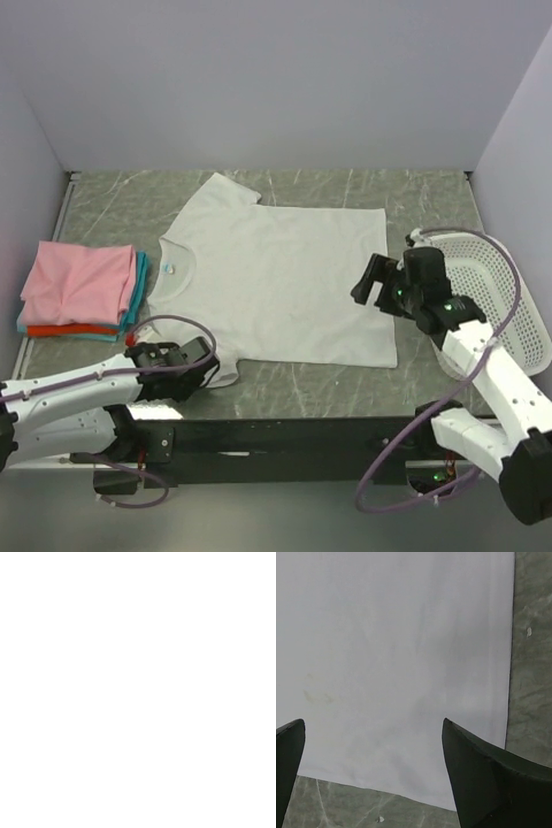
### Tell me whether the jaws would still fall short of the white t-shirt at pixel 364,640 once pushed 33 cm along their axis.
no

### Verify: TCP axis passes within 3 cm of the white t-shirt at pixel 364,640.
no

